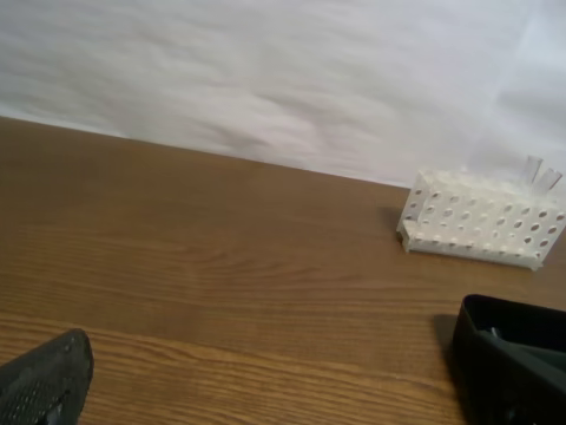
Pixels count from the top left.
> The white wall at (258,71) is how far from the camera? Use a full sentence.
As far as I can tell, the white wall at (258,71) is 0.573 m from the camera.
> Could you estimate how far the spot at pixel (448,256) is from the camera? Use a full sentence.
Relative to the camera, the spot at pixel (448,256) sits at a depth of 0.486 m.
> What is the depth value of the rack at (481,217)? Use a full sentence.
The range from the camera to the rack at (481,217) is 0.465 m.
> Let me check the distance from the white wall at (258,71) to the rack at (481,217). Use a full sentence.
The white wall at (258,71) and the rack at (481,217) sit about 0.368 m from each other.
> Say how far the spot at pixel (125,344) is from the spot at pixel (353,168). Use a full sentence.
The distance of the spot at pixel (125,344) from the spot at pixel (353,168) is about 0.459 m.
> Quick check: how far is the spot at pixel (448,256) from the spot at pixel (267,282)? Use a full sentence.
The spot at pixel (448,256) and the spot at pixel (267,282) sit about 0.247 m from each other.
> What is the distance between the camera and the spot at pixel (353,168)? Use a full sentence.
In this image, the depth of the spot at pixel (353,168) is roughly 0.643 m.
> Measured from the camera, is the spot at pixel (125,344) farther than the spot at pixel (430,237)? Answer yes or no.
No
